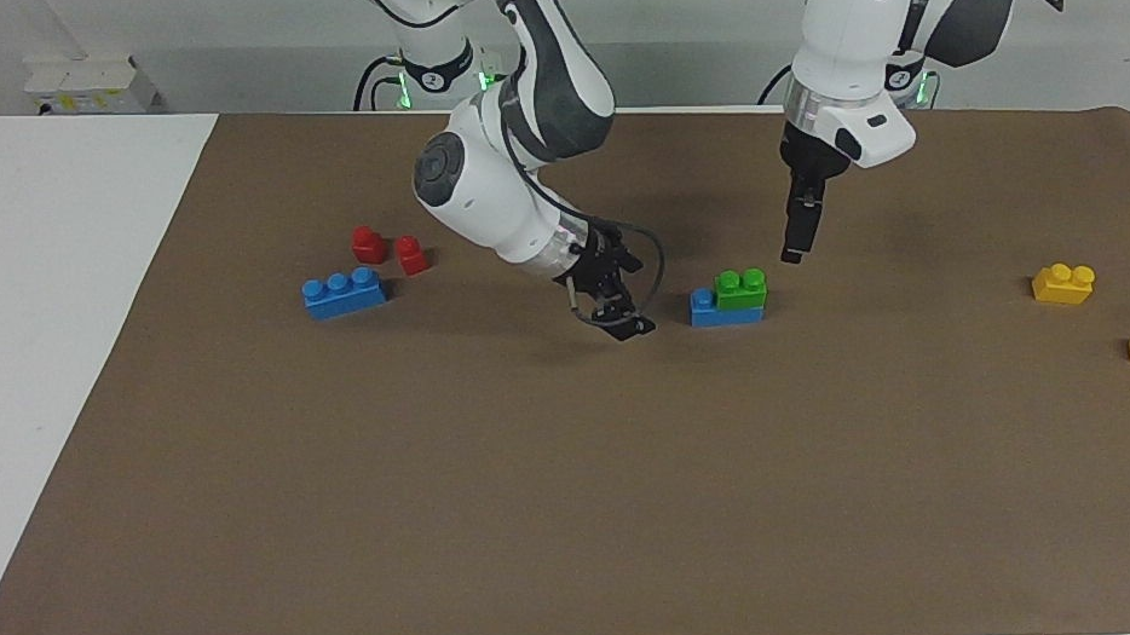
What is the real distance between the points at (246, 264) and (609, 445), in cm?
58.6
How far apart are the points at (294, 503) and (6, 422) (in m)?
0.39
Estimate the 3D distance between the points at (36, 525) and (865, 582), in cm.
93.2
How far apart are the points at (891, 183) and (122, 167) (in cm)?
119.1
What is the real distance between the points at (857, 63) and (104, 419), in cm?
96.9
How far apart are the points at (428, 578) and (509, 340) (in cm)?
30.1
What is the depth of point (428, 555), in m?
0.83
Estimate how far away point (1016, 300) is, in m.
1.03
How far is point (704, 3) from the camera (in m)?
1.83
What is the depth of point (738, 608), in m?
0.80
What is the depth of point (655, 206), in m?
1.13
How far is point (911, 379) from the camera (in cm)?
96.7
